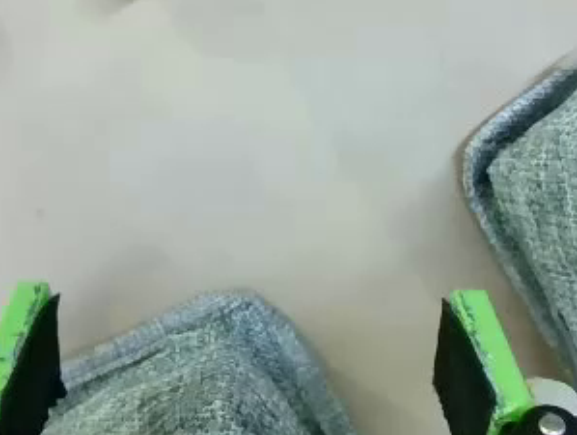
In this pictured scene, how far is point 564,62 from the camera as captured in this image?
0.769 feet

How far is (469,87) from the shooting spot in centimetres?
23.8

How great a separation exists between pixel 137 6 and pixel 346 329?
0.449 ft

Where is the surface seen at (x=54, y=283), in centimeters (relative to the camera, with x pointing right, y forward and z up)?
(-8.5, 24.6, -2.5)

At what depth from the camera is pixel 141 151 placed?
243mm

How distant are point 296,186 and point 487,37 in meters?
0.086

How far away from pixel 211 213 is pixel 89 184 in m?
0.045

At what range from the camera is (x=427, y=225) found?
24.0 centimetres

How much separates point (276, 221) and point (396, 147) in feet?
0.159

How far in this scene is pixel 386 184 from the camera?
9.46 inches

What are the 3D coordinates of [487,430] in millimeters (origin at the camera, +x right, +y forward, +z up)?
(33, 109, -35)

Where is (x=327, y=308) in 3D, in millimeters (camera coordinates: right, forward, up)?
(14, 243, -32)

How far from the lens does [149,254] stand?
0.244m

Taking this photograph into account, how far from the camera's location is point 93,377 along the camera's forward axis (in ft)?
0.779

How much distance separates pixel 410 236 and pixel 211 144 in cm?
7.6

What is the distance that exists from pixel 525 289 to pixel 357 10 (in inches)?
4.39

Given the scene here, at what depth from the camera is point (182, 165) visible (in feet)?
0.795

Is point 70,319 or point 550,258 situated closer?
point 550,258

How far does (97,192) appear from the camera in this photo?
244mm
